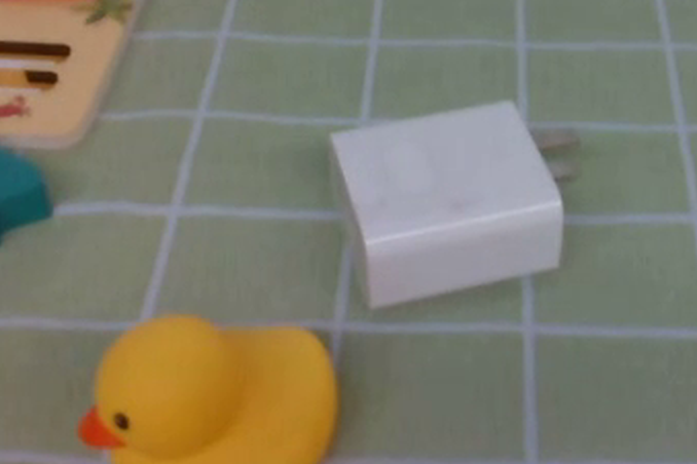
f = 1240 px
The camera sees the board at a depth of 0.403 meters.
To fit around the white charger, the fingers should spread 0.051 meters.
The 3D distance between the yellow duck near <212, 419> and the board near <7, 64> comes to 0.183 meters.
